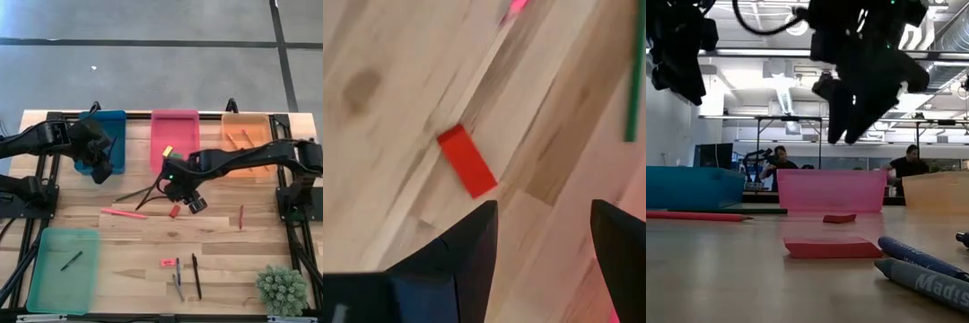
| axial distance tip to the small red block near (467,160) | 9.0 cm |
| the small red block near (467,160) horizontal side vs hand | left |
